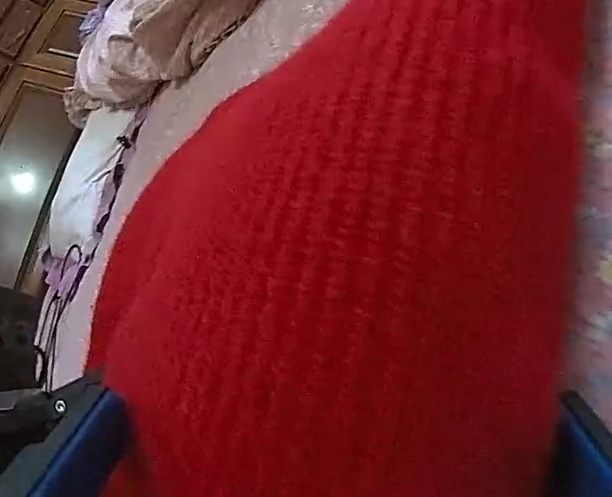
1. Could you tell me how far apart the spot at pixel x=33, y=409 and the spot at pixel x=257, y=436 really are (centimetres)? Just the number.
14.1
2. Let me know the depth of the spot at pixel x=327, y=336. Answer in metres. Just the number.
0.088
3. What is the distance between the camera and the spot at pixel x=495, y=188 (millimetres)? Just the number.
93
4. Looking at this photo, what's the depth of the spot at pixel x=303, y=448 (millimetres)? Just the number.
85
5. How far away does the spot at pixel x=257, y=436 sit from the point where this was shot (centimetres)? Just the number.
8.7
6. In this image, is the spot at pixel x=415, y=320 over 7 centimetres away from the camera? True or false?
True.
